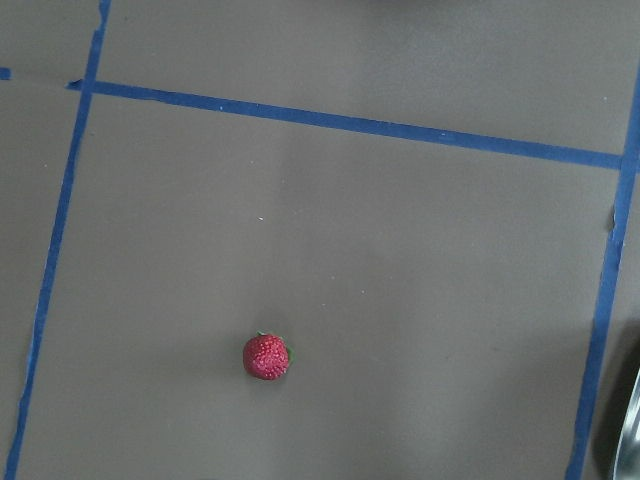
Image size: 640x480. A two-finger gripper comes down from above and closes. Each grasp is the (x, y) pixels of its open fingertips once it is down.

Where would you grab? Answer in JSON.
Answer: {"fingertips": [[246, 324], [293, 384]]}

